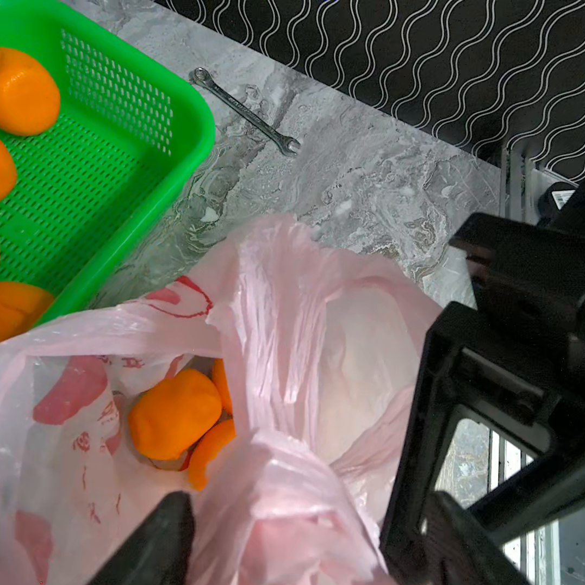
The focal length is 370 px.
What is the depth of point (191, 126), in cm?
39.0
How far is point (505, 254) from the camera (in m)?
0.110
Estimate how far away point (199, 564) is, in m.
0.093
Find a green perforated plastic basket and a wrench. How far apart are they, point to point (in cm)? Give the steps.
Green perforated plastic basket: at (105, 170), depth ≈ 42.2 cm
Wrench: at (286, 143), depth ≈ 51.0 cm
Gap in the image plane ≈ 21.3 cm
Depth gap = 51.0 - 42.2 = 8.8 cm
Distance = sqrt(gap in the image plane^2 + depth gap^2) = sqrt(21.3^2 + 8.8^2) = 23.0 cm
